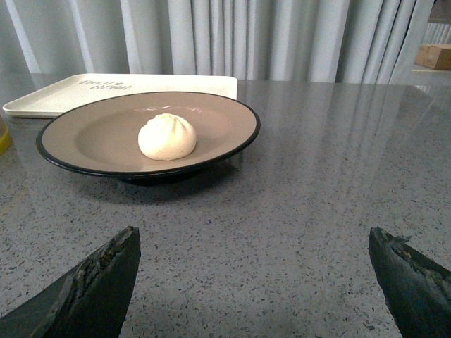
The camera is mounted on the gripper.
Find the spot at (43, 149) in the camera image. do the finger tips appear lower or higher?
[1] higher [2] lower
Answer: [2]
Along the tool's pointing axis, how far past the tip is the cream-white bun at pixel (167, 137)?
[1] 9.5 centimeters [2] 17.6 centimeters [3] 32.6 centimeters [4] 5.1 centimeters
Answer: [2]
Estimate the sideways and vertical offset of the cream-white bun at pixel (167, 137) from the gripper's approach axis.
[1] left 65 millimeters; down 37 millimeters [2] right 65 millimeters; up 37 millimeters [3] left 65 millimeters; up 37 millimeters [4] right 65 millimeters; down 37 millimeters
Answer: [1]
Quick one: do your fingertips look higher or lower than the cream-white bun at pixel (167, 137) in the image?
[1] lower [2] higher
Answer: [1]
